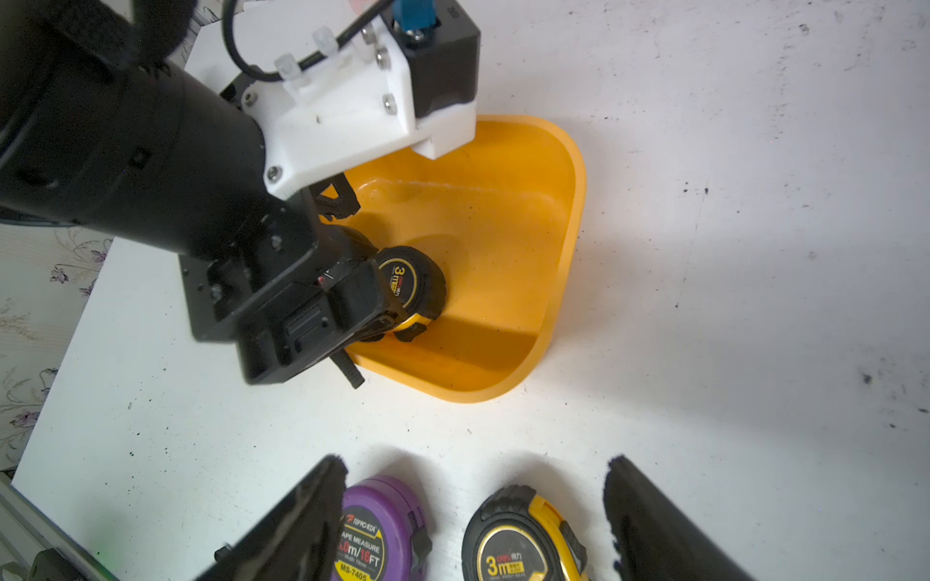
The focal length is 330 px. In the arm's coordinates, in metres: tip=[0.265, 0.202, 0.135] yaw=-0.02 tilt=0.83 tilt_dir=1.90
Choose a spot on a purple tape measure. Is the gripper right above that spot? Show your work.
Purple tape measure: pixel (376, 528)
Spot straight below the gripper: (541, 434)
Error right in the image ~ -0.098 m
Error up in the image ~ -0.051 m
Image right, in the arm's axes = (cos(yaw), sin(yaw)) = (cos(-0.02), sin(-0.02)) = (1.000, -0.020)
Image up, in the arm's axes = (-sin(yaw), cos(yaw)) = (0.020, 1.000)
Move = error right * image right + error up * image up = -0.098 * (1.000, -0.020) + (-0.051) * (0.020, 1.000) = (-0.099, -0.049) m
New position = tip + move = (0.265, 0.202) + (-0.099, -0.049) = (0.166, 0.153) m
Distance to move = sqrt((-0.099)**2 + (-0.049)**2) = 0.110 m
Lined up (within 0.02 m)? 0.110 >= 0.02, so no
